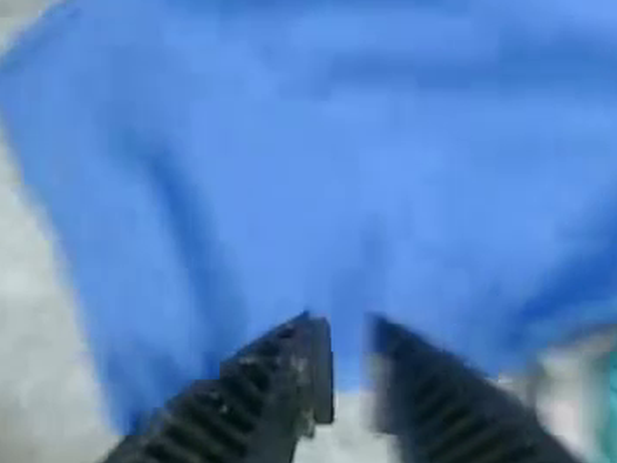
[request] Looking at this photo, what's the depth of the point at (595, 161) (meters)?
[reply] 0.20m.
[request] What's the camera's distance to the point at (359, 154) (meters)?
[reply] 0.20m.
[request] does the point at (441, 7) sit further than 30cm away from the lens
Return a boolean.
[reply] False
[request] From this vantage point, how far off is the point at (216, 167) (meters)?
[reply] 0.20m.
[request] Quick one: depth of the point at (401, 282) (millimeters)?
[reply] 209mm.
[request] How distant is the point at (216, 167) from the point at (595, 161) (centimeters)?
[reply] 10cm.
